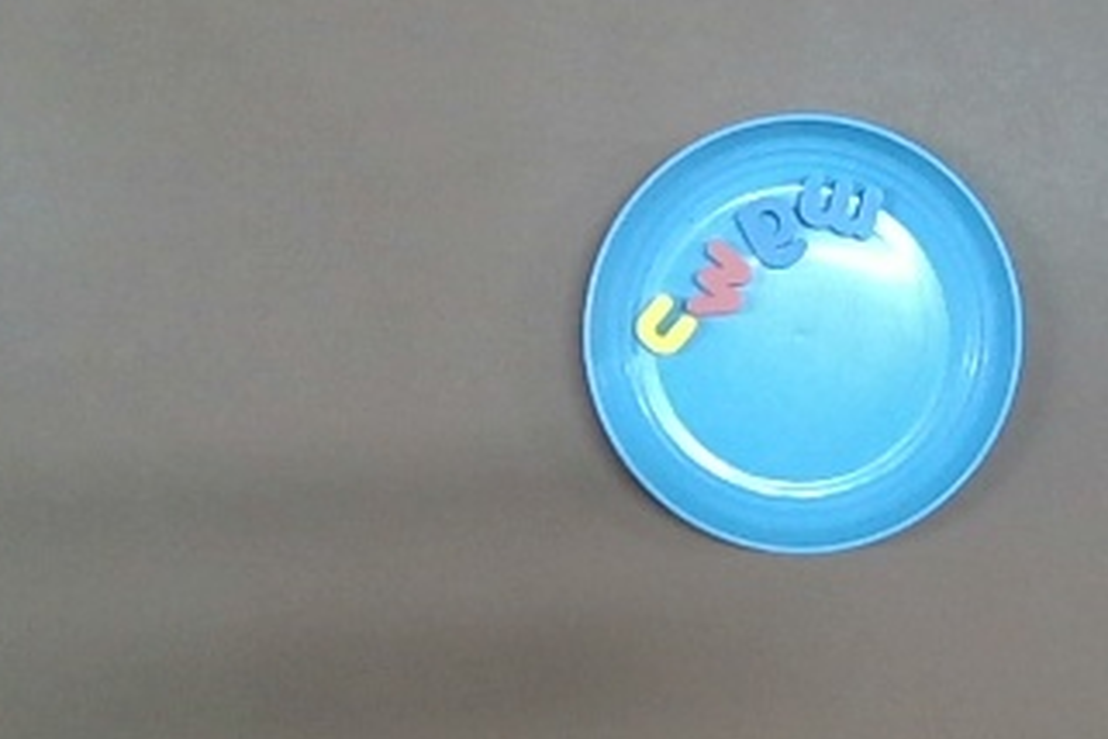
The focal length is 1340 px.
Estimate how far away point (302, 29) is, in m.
0.61
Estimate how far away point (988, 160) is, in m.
0.61
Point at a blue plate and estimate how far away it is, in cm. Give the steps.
Location: (802, 312)
Opposite edges: (802, 115), (802, 550)
Size in the image = 550 - 115 = 435 px
Physical size ~ 19.7 cm
Distance from the camera = focal length * physical size / size in the image = 1340 * 19.7 / 435 = 60.7 cm
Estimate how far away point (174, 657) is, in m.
0.65
